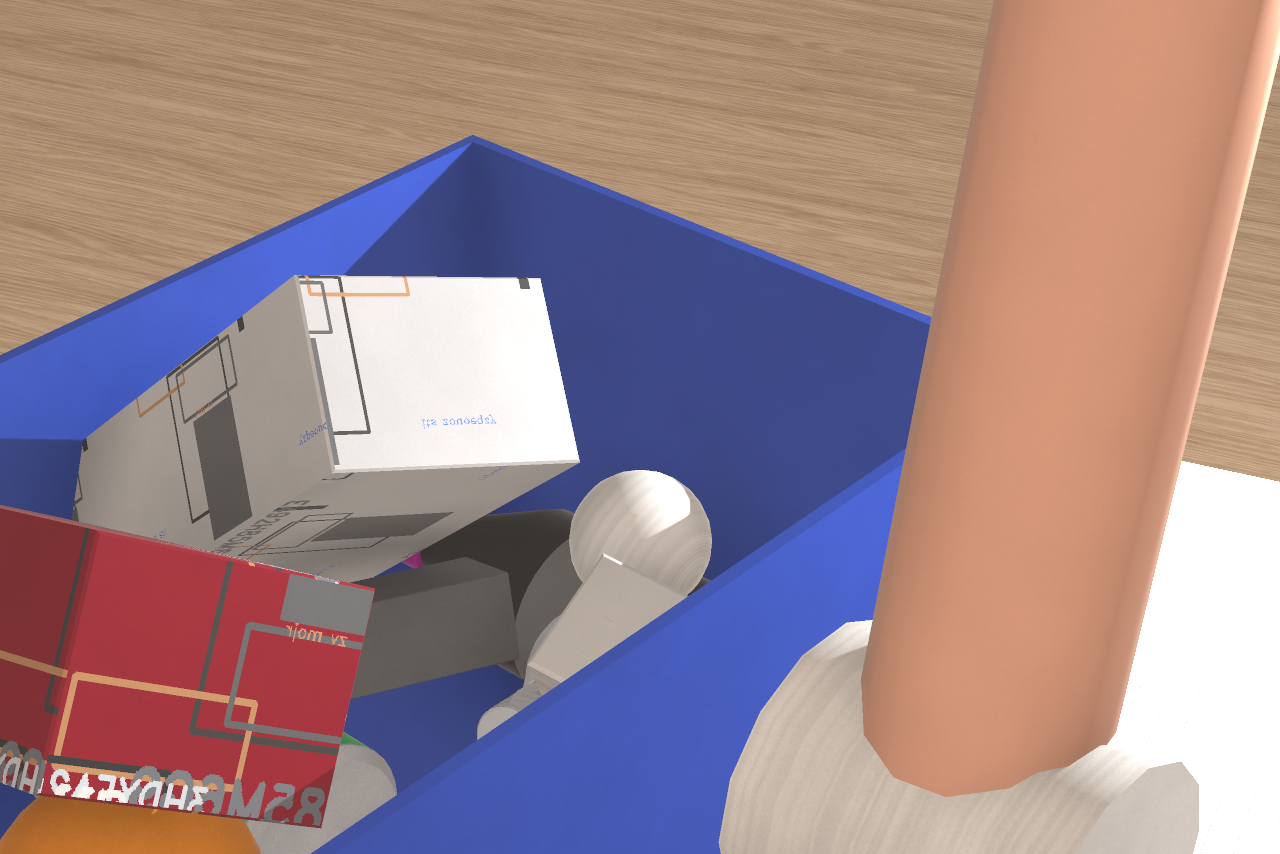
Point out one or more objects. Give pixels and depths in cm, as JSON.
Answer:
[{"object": "ball", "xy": [643, 528], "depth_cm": 79.8}]

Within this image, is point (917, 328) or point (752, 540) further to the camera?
point (752, 540)

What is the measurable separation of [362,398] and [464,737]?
0.712ft

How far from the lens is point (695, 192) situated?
267.9 centimetres

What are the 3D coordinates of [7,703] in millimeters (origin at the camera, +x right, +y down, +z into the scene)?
(-159, 69, 634)

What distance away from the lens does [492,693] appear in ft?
3.072

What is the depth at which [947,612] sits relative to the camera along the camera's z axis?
1.932ft

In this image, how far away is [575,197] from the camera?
92.4 cm

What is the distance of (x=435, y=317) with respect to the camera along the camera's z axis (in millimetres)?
760

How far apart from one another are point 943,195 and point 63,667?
212.0 cm

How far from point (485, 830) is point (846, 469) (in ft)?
0.880

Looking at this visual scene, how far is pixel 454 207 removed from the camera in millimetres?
956

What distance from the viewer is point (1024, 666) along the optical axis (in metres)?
0.586

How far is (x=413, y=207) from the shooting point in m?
0.938

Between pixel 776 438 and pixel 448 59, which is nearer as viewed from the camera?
pixel 776 438

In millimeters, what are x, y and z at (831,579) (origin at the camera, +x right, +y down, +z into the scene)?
(57, 45, 752)

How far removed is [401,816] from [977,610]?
15.5cm

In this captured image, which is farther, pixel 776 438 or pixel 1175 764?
pixel 776 438
